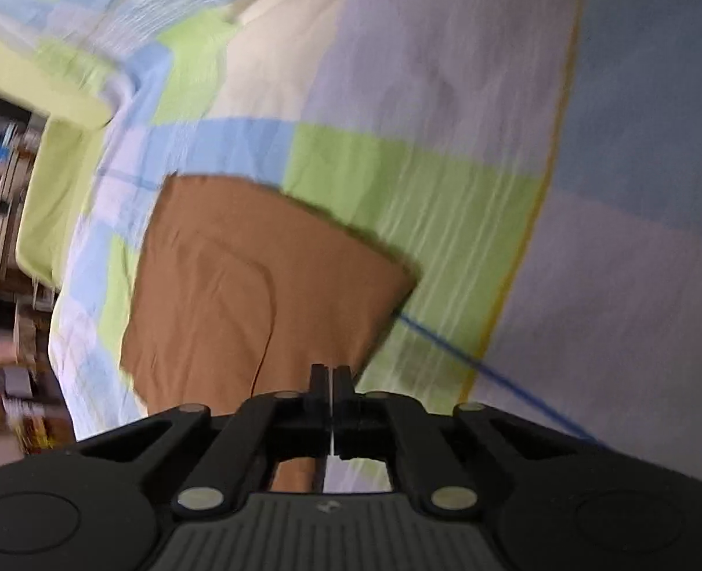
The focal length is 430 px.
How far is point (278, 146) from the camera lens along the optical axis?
10.87 inches

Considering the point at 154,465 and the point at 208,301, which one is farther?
the point at 208,301

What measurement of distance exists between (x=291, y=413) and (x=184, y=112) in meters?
0.411

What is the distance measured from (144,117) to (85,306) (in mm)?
290

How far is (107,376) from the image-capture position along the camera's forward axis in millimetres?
463

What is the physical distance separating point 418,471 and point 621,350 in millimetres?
102

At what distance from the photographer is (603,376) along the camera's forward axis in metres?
0.129

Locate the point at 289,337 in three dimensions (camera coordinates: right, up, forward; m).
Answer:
(-0.034, -0.029, 0.236)

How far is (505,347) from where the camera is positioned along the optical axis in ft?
0.514

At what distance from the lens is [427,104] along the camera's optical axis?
7.72 inches

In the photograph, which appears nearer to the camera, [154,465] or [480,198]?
[154,465]

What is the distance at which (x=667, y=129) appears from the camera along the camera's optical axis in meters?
0.118

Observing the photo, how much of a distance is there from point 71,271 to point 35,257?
2.471 ft

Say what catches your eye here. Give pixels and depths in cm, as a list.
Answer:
- plain green sheet [48, 175]: 121.5 cm
- brown cloth [234, 302]: 27.5 cm

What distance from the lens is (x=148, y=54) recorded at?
19.93 inches

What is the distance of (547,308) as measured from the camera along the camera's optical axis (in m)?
0.147

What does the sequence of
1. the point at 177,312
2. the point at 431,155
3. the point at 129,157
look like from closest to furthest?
the point at 431,155, the point at 177,312, the point at 129,157

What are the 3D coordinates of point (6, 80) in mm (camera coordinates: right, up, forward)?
(-870, 518, 756)
